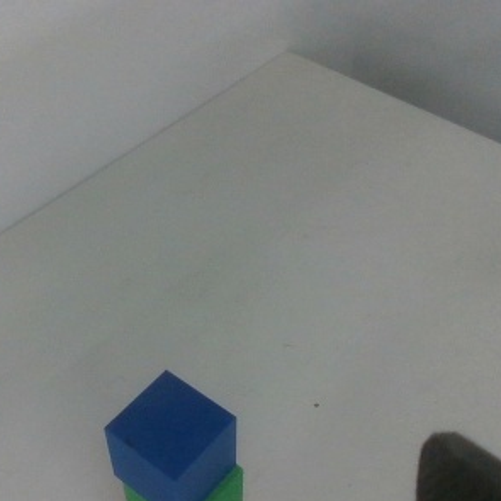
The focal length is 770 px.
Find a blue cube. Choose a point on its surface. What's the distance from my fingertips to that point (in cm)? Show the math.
Where the fingertips would meet: pixel (197, 494), depth ≈ 11.9 cm
Blue cube: pixel (170, 433), depth ≈ 38.1 cm
Ahead = object depth - fingertip depth = 38.1 - 11.9 = 26.2 cm
Right of the fingertips ≈ -0.5 cm
Down from the fingertips ≈ 3.3 cm
Straight-line distance = √(ahead² + right² + down²) = √(26.2² + (-0.5)² + 3.3²) = 26.4 cm
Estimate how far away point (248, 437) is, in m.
0.576
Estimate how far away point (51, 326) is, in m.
0.674
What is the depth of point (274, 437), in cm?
57.4
